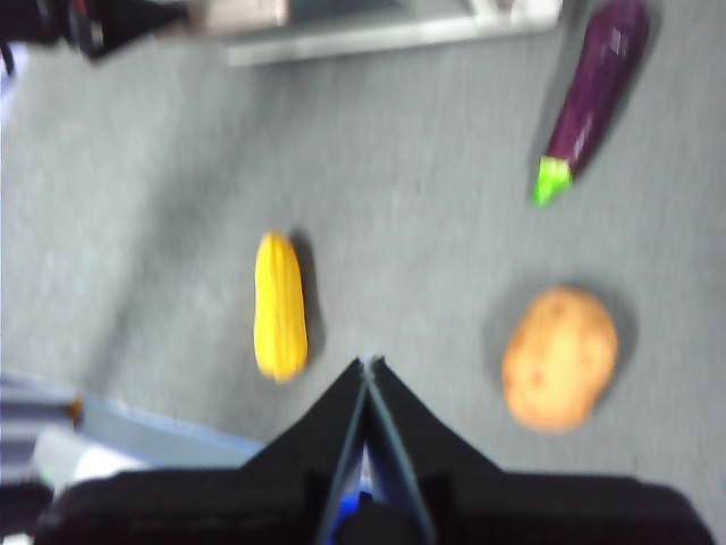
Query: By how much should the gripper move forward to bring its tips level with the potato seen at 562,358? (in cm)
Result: Approx. 16.0 cm.
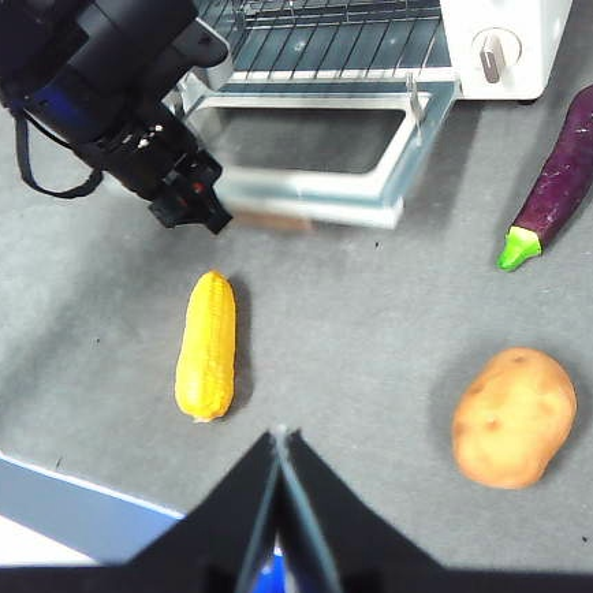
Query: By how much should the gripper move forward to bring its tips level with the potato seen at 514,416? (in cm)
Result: Approx. 20.4 cm.
